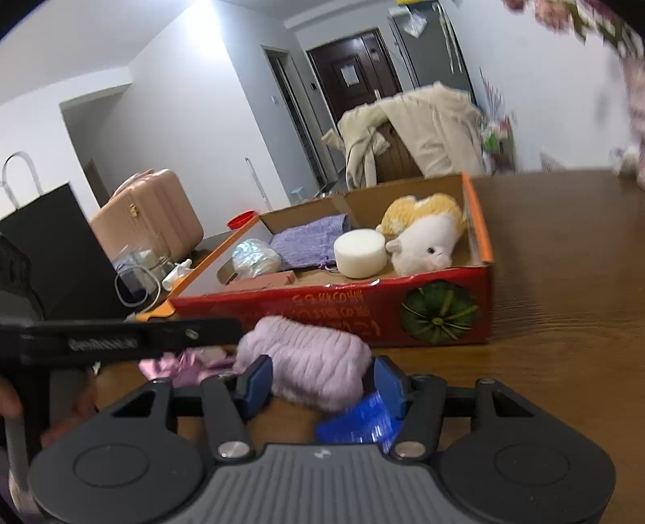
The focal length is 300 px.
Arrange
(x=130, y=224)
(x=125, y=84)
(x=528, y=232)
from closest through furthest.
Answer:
(x=528, y=232), (x=130, y=224), (x=125, y=84)

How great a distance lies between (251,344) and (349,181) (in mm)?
943

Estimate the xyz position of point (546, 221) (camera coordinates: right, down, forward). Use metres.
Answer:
(0.286, -0.090, 0.301)

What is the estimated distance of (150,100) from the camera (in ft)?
7.969

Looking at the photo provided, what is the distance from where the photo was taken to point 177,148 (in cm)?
275.0

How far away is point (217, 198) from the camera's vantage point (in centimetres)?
302.3

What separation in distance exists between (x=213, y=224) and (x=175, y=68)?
6.192 ft

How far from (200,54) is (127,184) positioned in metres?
2.557

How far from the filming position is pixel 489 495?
37 millimetres

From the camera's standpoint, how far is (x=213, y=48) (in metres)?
1.985

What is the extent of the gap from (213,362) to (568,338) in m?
0.296

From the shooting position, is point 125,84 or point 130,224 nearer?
point 130,224

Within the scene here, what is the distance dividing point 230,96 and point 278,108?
26.49 inches

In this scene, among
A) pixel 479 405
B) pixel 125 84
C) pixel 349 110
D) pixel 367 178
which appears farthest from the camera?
pixel 349 110

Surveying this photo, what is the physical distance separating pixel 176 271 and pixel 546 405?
2.017ft

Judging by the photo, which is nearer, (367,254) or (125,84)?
(367,254)

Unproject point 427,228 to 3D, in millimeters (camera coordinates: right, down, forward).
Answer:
(103, -62, 281)

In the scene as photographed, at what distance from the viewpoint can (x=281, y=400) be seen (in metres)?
0.232

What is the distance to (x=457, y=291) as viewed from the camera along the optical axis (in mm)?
182

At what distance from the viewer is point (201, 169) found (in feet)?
9.353

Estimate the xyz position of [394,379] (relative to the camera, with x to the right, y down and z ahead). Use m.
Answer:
(0.025, 0.031, 0.102)

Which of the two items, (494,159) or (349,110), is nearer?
(494,159)

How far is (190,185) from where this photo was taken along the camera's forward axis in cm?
300.6
